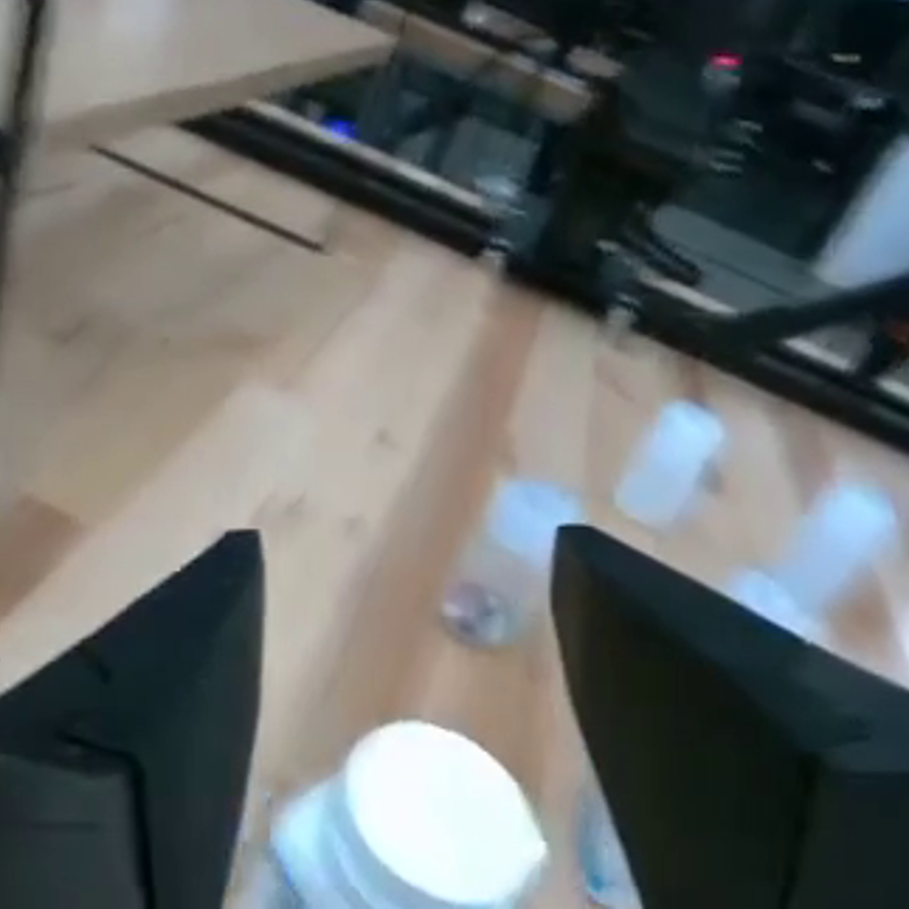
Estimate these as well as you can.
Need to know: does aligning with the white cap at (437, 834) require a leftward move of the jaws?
no
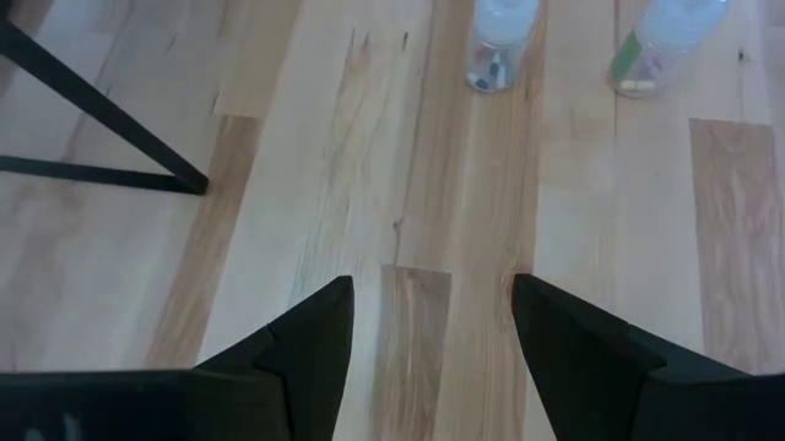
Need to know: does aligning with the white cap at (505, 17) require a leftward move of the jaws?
no
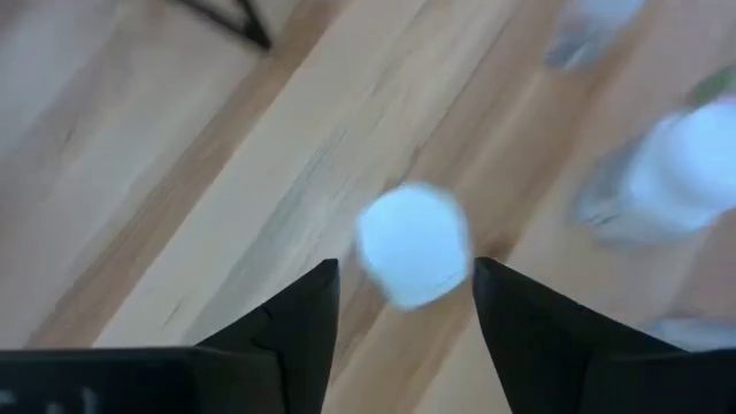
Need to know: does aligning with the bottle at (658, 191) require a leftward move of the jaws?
no
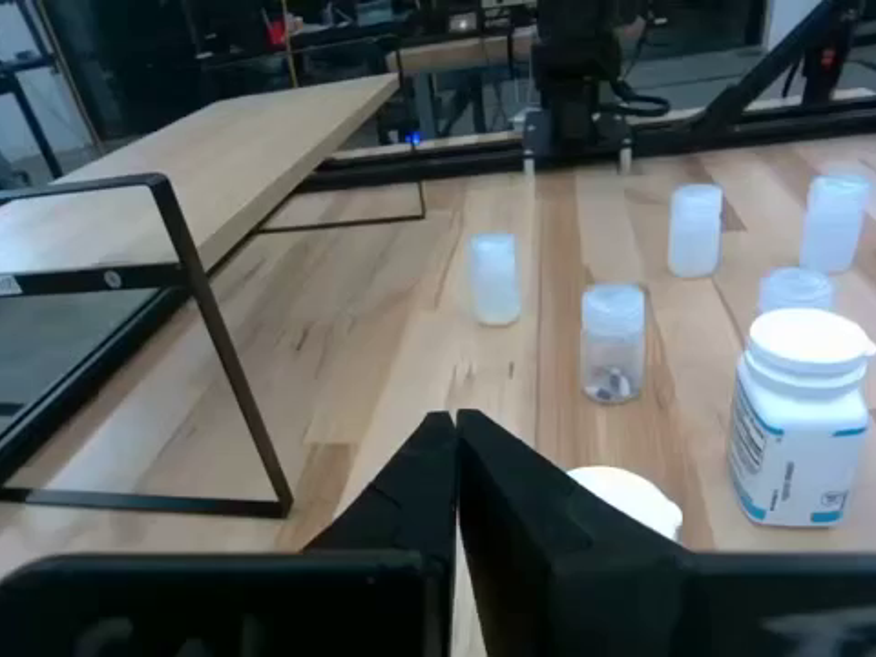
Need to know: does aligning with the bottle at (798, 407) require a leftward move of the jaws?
no
